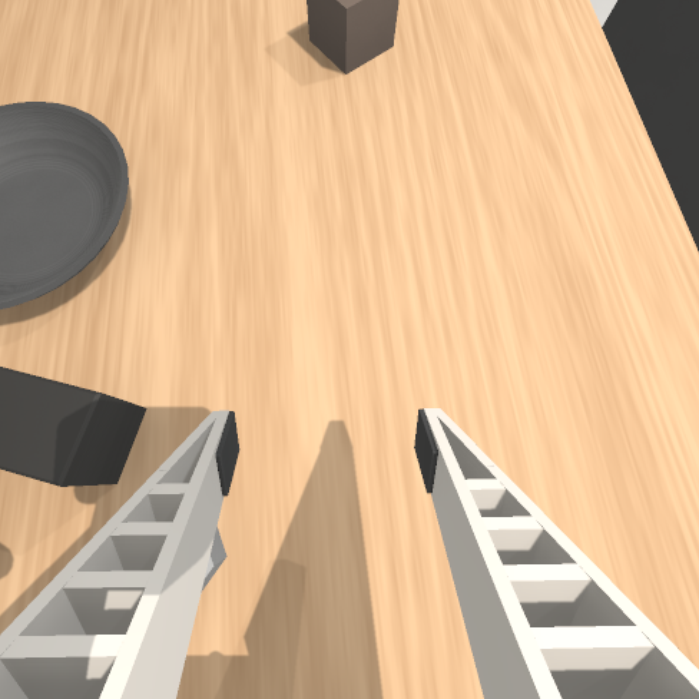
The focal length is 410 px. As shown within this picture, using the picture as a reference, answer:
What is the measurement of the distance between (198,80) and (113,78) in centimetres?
4.8

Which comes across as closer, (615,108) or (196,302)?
(196,302)

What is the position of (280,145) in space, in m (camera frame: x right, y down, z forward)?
(-0.036, -0.106, 0.207)

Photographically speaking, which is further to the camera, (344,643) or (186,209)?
(186,209)

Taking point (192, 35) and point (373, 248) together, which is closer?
point (373, 248)

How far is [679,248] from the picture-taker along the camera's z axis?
19.4cm

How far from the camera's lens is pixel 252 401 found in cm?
16.9

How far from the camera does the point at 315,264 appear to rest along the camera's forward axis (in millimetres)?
188

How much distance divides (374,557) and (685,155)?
0.544m

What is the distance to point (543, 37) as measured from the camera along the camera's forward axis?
23.1 centimetres

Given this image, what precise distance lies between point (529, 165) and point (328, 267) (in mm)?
114

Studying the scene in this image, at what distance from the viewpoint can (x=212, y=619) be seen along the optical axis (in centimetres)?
14.7

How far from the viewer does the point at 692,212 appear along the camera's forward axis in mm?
455

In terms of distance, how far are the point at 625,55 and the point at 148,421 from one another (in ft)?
2.229

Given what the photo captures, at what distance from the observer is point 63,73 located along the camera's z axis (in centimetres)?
21.9

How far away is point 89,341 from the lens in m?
0.175

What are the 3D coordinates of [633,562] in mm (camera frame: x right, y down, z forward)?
(102, 76, 156)
